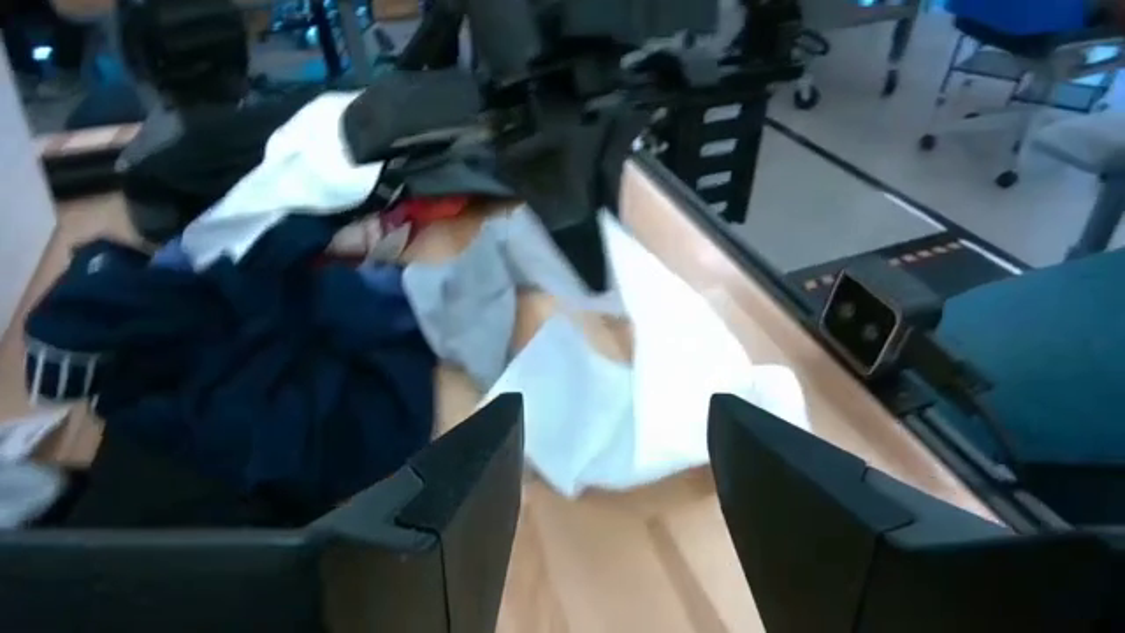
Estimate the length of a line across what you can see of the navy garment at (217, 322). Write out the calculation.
Physical span ≈ 18.7 cm
Opposite edges: (78, 253), (429, 429)
Span in the image = √((429 − 78)² + (429 − 253)²) = 393 px
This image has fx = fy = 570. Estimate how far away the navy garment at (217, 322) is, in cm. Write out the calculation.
Distance = focal length × physical span ÷ span in the image = 570 × 18.7 ÷ 393 = 27.1 cm
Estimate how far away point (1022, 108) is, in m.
2.422
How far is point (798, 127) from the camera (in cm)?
269.1
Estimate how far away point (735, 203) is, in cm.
74.9
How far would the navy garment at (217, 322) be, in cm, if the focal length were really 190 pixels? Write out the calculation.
Distance = focal length × physical span ÷ span in the image = 190 × 18.7 ÷ 393 = 9.0 cm
